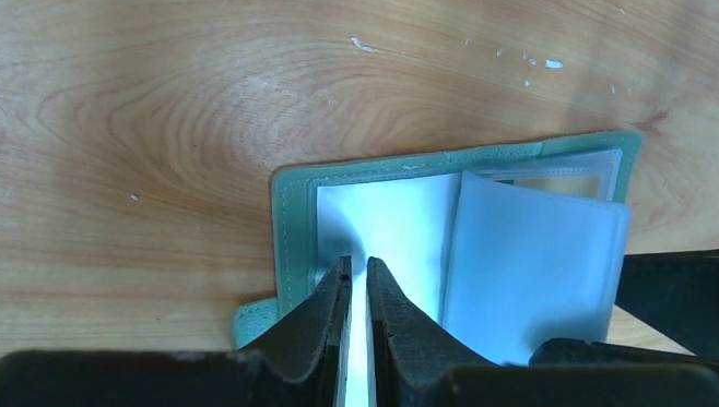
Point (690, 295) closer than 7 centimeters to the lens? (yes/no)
no
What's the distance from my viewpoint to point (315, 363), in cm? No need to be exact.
7
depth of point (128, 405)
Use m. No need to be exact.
0.03
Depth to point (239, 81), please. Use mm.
122
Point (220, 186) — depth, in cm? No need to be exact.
13
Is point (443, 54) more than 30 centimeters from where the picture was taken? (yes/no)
no
